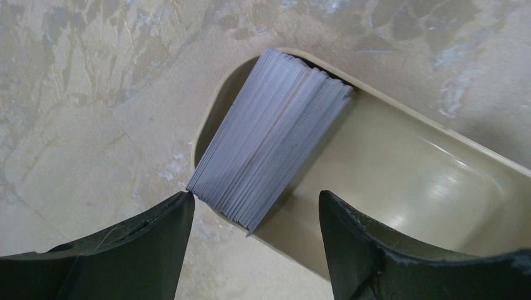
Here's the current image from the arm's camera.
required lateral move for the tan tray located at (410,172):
Right.
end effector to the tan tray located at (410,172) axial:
0.8 inches.
